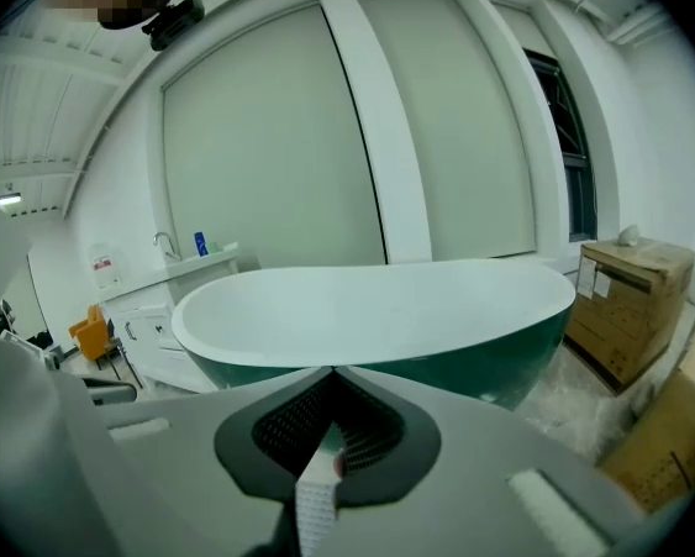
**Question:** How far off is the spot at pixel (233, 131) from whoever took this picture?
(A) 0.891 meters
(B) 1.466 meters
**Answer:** (A) 0.891 meters

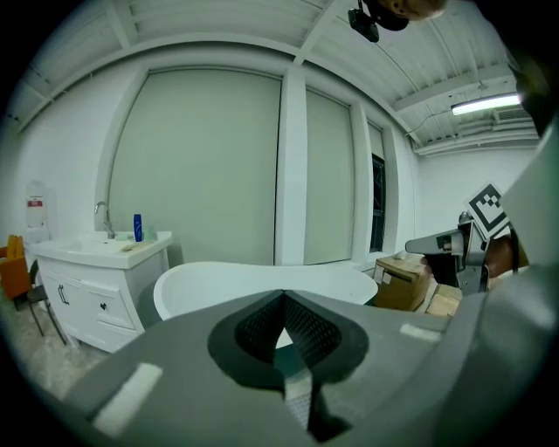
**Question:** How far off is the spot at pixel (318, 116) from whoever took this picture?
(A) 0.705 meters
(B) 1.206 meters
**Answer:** (B) 1.206 meters

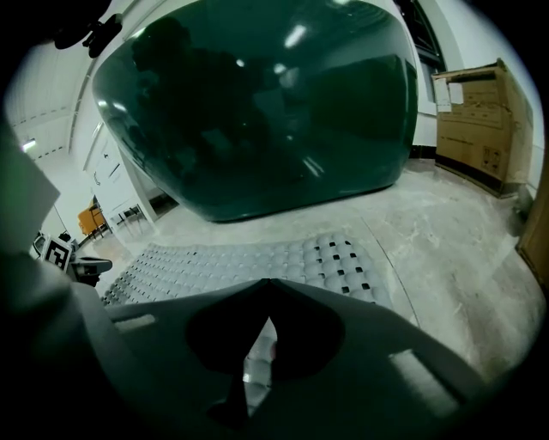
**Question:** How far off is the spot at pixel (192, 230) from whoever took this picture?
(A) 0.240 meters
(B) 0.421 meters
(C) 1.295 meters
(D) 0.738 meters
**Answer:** (B) 0.421 meters

